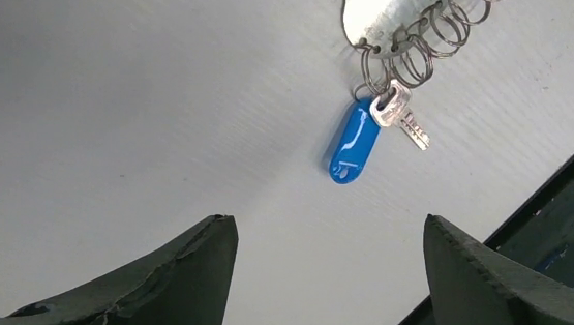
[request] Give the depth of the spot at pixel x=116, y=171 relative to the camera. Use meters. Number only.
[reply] 0.218
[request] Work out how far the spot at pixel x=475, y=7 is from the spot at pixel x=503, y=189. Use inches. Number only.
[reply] 5.3
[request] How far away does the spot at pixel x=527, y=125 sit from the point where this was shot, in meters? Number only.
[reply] 0.268
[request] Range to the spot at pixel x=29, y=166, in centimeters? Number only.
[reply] 20.6
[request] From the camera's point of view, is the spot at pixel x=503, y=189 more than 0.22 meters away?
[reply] Yep.
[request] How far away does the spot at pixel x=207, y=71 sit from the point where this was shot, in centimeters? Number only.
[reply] 20.3
